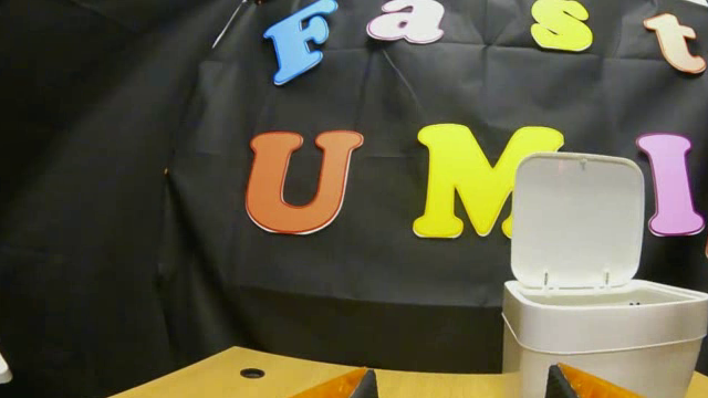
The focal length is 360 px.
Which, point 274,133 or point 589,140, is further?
point 274,133

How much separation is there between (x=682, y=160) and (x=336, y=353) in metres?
0.971

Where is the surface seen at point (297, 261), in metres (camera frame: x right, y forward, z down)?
(-0.136, 0.799, 0.157)

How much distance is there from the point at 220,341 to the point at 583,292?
0.849 metres

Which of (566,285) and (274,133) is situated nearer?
(566,285)

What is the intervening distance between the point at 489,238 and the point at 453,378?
34.6 cm

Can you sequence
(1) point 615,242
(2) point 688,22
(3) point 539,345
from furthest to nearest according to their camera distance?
(2) point 688,22 → (1) point 615,242 → (3) point 539,345

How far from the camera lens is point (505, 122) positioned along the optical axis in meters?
0.741

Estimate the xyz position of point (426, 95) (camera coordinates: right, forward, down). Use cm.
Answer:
(16.2, 81.7, -28.8)

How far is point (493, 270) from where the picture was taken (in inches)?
26.62

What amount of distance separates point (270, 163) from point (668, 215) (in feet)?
3.165

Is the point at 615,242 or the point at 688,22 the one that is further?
the point at 688,22

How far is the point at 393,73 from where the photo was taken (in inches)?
33.78

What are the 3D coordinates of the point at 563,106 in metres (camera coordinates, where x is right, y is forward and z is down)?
(0.479, 0.709, -0.266)

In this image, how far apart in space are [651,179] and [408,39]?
742mm

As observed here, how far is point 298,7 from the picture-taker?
990 mm

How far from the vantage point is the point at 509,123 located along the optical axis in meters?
0.738

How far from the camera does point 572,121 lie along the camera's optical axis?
69.2cm

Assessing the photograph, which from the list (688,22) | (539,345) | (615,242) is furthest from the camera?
(688,22)

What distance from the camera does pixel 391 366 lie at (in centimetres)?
69.2

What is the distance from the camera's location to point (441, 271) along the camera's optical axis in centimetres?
71.0

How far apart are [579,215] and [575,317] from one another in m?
0.217

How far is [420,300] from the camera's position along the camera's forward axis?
701 millimetres
